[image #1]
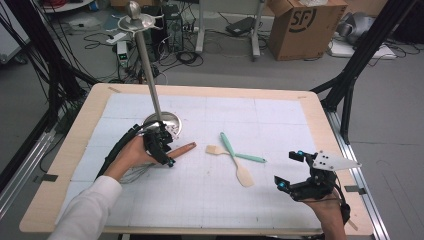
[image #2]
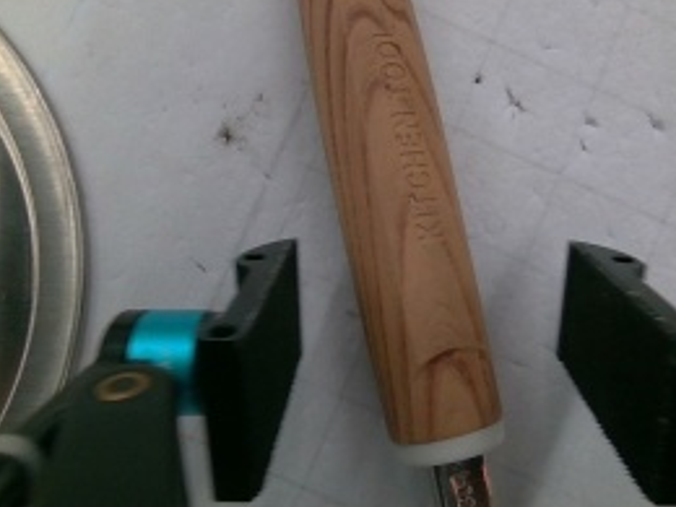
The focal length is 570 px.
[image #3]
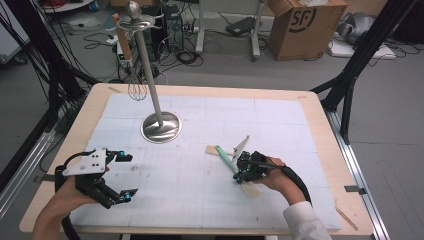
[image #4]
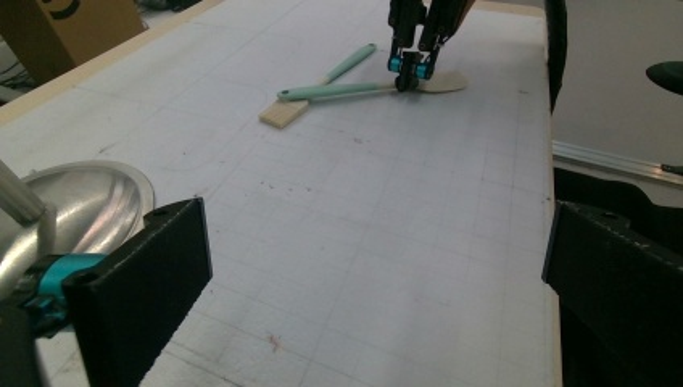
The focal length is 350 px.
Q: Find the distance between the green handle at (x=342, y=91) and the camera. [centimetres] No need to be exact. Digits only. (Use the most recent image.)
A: 37
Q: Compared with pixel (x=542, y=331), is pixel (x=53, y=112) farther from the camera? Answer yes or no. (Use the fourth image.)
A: Yes.
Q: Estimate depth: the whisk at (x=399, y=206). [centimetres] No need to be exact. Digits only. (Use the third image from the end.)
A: 9
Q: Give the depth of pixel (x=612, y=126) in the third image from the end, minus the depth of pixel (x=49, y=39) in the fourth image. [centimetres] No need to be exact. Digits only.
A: -132
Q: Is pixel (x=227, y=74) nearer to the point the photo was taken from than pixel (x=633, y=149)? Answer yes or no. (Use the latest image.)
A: Yes.
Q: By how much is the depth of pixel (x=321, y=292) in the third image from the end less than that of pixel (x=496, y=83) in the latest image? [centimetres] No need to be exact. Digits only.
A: 27
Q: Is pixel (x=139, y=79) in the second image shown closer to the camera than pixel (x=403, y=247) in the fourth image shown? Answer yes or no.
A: Yes.
